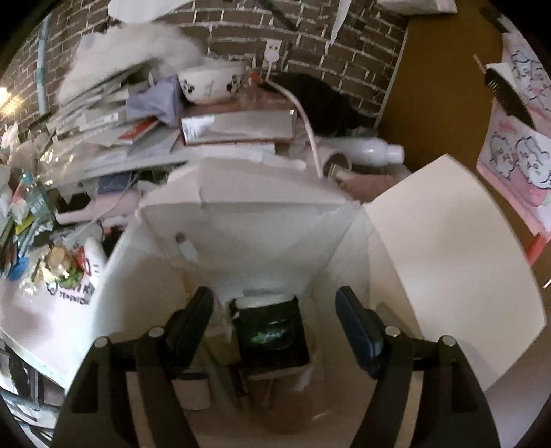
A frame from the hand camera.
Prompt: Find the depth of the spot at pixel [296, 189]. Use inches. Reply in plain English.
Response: The distance between the lens and the spot at pixel [296, 189] is 5.3 inches.

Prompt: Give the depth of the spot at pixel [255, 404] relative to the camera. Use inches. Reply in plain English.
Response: Measured from the camera, the spot at pixel [255, 404] is 5.5 inches away.

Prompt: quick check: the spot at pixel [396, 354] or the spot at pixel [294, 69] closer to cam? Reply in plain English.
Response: Of the spot at pixel [294, 69] and the spot at pixel [396, 354], the one nearer the lens is the spot at pixel [396, 354].

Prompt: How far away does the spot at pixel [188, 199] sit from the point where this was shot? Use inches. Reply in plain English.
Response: The z-distance from the camera to the spot at pixel [188, 199] is 4.6 inches.

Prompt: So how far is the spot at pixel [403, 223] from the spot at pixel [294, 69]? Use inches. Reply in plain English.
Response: Between the spot at pixel [403, 223] and the spot at pixel [294, 69], the distance is 21.6 inches.

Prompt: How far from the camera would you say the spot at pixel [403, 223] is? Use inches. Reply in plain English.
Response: The spot at pixel [403, 223] has a depth from the camera of 4.0 inches.

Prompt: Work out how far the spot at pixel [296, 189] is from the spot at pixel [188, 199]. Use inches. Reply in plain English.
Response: The vector from the spot at pixel [296, 189] to the spot at pixel [188, 199] has a length of 2.7 inches.

